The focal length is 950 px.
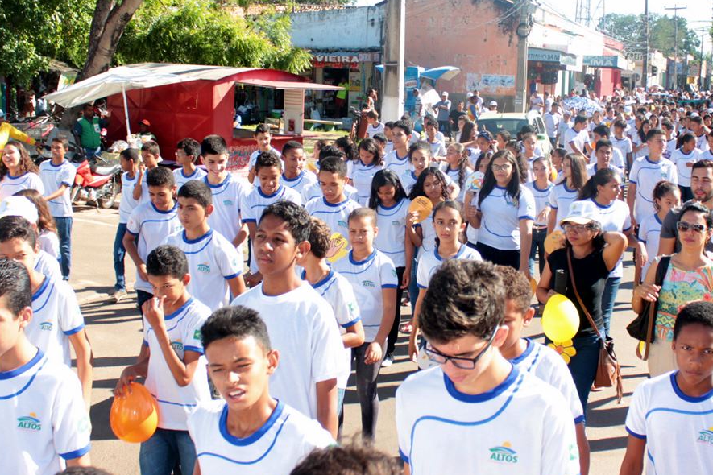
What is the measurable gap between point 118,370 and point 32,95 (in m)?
21.0

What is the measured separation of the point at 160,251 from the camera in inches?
186

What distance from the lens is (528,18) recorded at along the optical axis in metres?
28.1

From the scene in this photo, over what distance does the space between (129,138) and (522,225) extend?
478 inches

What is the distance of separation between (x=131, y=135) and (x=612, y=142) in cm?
1121

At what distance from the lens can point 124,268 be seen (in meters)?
11.3

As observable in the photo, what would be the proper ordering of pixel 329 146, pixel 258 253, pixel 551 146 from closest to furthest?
pixel 258 253 < pixel 329 146 < pixel 551 146

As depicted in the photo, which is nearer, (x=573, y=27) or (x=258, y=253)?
(x=258, y=253)

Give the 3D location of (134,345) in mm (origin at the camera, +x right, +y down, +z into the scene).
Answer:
(-1990, 975, 8704)

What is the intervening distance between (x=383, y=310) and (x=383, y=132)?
8.32 metres

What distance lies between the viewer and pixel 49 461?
3.66 m

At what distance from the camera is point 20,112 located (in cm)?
2682

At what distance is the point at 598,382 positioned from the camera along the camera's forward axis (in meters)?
5.60

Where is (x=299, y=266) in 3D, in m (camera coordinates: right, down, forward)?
(-0.31, 0.16, 5.25)

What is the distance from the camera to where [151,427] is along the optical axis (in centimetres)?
408

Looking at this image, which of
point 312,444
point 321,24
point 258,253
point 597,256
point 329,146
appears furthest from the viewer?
point 321,24

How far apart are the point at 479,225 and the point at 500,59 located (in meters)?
33.7

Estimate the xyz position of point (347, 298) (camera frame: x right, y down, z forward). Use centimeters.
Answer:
(-4, 33, 517)

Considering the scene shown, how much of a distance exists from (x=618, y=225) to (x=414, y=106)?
850 inches

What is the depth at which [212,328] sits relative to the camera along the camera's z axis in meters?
3.20

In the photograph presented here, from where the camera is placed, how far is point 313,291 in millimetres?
4520

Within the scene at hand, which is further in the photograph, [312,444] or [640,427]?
[640,427]

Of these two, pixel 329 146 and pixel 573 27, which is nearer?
pixel 329 146
